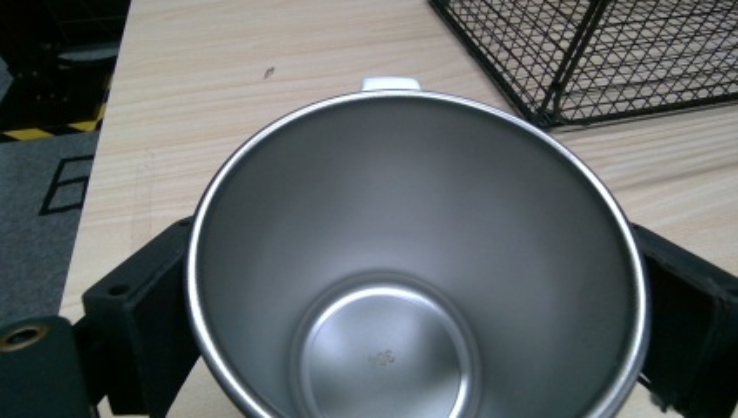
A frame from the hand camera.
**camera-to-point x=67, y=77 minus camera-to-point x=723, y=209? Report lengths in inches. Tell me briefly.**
by 40.4 inches

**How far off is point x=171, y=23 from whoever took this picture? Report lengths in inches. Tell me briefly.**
13.7 inches or so.

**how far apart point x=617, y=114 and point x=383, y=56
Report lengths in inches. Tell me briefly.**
Approximately 7.3 inches.

